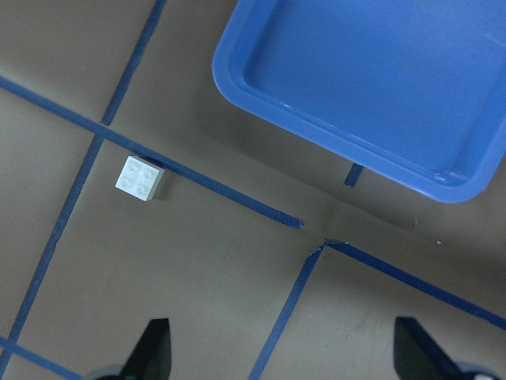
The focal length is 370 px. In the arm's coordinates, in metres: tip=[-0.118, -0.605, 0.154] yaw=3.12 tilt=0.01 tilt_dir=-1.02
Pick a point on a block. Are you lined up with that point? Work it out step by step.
Block: at (139, 178)
Spot straight below the gripper: (270, 237)
Offset right in the picture ≈ -0.113 m
Offset up in the picture ≈ 0.055 m
Picture right, in the arm's axes = (cos(yaw), sin(yaw)) = (cos(3.12), sin(3.12)) = (-1.000, 0.022)
Picture up, in the arm's axes = (-sin(yaw), cos(yaw)) = (-0.022, -1.000)
Move = offset right × picture right + offset up × picture up = -0.113 × (-1.000, 0.022) + 0.055 × (-0.022, -1.000) = (0.112, -0.057) m
Goal = tip + move = (-0.118, -0.605) + (0.112, -0.057) = (-0.006, -0.662) m
Distance to move = √(0.112² + (-0.057)²) = 0.126 m
Lined up (within 0.02 m)? 0.126 ≥ 0.02, so no
